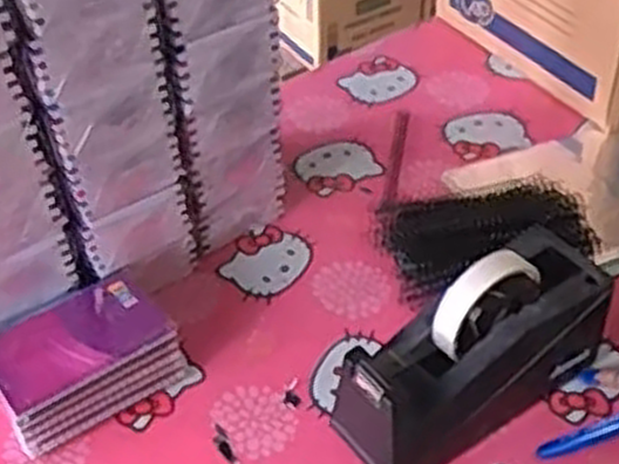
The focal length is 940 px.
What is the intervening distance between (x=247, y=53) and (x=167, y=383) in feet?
0.88

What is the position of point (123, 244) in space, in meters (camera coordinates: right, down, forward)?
(-0.151, 0.010, 0.759)

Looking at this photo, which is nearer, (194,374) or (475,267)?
(475,267)

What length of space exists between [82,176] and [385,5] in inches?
75.49

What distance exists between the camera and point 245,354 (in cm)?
77.5

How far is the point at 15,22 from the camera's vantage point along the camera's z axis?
0.59 meters

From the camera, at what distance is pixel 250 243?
870 millimetres

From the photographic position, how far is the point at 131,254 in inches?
30.39

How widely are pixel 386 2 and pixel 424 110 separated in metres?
1.56

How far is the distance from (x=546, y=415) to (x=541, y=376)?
0.03 metres

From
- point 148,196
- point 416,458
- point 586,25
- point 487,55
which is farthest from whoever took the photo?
point 487,55

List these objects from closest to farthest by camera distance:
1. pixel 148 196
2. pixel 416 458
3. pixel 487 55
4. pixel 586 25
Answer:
pixel 416 458, pixel 148 196, pixel 586 25, pixel 487 55

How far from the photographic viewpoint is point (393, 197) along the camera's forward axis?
903 mm

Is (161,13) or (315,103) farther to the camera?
(315,103)

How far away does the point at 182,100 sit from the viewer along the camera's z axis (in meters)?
0.72

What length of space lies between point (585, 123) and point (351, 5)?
62.26 inches

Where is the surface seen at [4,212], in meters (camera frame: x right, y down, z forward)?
(-0.222, -0.014, 0.677)

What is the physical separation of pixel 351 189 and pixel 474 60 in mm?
268

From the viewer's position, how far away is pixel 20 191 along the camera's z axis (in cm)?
67.6

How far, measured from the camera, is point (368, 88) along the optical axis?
1057mm

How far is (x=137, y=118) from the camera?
69.8cm

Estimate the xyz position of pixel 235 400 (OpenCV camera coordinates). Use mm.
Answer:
(-58, 132, 736)

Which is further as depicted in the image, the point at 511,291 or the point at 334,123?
the point at 334,123
